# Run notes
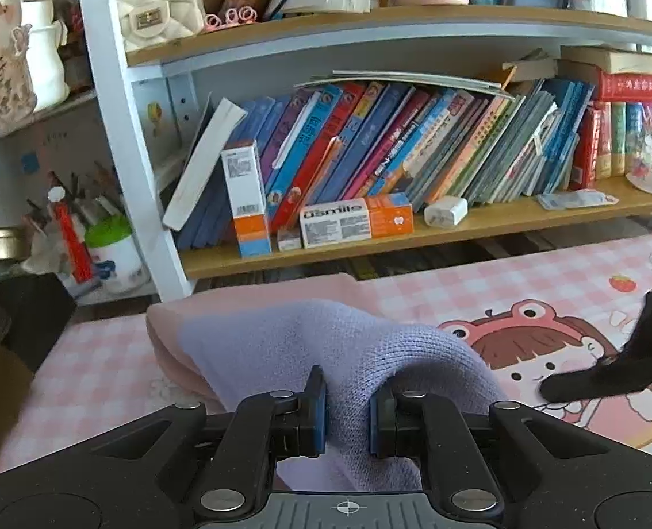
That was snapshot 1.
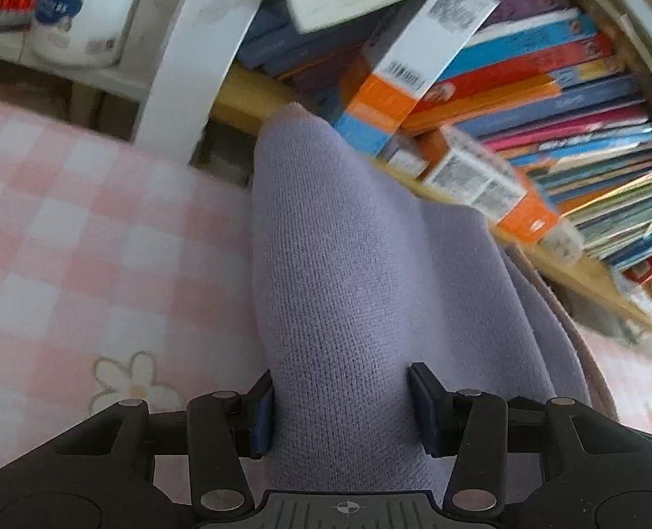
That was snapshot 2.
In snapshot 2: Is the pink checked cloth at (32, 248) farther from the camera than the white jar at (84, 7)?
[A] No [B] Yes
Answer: A
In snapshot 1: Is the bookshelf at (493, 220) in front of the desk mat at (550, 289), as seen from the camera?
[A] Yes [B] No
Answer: B
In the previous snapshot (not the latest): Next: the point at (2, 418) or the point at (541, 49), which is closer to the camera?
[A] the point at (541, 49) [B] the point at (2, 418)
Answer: B
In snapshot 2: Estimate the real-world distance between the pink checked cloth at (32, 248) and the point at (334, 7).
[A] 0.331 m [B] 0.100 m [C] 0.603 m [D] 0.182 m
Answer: D
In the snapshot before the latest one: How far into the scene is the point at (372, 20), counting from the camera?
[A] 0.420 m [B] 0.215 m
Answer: A
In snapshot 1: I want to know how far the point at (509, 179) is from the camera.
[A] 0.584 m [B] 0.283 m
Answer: A
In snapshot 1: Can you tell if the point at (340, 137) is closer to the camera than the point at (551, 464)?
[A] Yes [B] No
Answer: B
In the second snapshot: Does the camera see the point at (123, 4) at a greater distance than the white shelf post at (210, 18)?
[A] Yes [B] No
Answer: A
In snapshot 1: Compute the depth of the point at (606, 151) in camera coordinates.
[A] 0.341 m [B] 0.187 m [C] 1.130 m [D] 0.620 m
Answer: D
